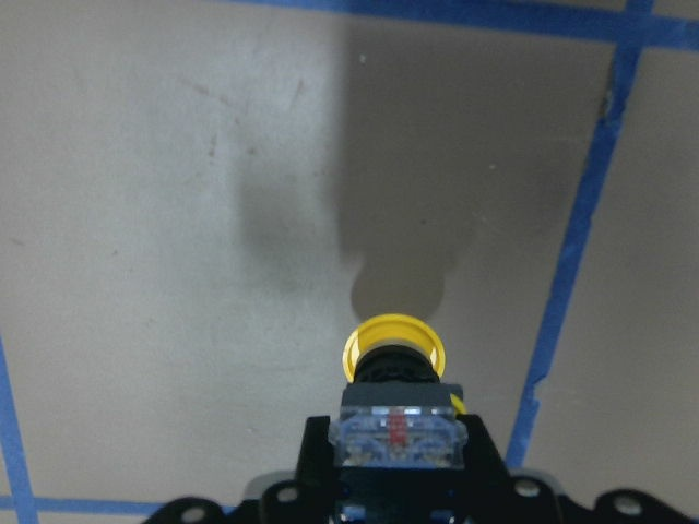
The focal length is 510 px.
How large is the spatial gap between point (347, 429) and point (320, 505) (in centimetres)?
2.6

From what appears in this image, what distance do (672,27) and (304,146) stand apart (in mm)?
158

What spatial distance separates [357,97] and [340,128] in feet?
0.048

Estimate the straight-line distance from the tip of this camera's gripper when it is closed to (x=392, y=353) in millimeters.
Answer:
35

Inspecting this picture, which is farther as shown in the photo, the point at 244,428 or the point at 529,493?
the point at 244,428

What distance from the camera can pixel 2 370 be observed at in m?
0.253

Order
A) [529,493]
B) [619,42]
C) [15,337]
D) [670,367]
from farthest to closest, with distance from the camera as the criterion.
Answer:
1. [670,367]
2. [15,337]
3. [619,42]
4. [529,493]

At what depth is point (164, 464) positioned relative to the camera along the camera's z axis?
0.286 m

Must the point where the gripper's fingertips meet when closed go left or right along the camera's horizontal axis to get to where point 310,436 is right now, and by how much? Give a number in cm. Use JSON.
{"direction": "left", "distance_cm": 2.4}

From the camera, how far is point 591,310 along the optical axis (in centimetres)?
25.7

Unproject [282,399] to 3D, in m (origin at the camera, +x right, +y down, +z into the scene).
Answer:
(-0.038, 0.073, 0.274)

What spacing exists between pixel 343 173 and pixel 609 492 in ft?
0.520

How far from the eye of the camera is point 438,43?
0.670ft

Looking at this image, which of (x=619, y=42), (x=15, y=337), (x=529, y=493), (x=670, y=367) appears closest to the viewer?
(x=529, y=493)

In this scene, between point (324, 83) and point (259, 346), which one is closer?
point (324, 83)

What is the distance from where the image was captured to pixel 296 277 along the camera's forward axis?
244mm

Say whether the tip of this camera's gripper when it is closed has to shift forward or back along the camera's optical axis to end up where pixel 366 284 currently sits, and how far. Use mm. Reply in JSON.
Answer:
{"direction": "forward", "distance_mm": 88}

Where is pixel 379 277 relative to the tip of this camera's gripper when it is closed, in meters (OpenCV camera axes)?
(0.001, -0.051, 0.086)

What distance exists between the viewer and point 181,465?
28.8 cm

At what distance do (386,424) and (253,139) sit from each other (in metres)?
0.135

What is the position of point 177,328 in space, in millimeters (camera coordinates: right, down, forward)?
(-87, 32, 251)

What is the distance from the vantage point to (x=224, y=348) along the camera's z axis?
0.846 ft

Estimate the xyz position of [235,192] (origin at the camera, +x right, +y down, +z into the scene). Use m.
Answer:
(-0.052, -0.032, 0.226)

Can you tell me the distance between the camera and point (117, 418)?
27.1 centimetres

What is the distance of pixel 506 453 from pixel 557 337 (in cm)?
7.9

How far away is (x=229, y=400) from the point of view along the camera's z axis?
0.271 metres
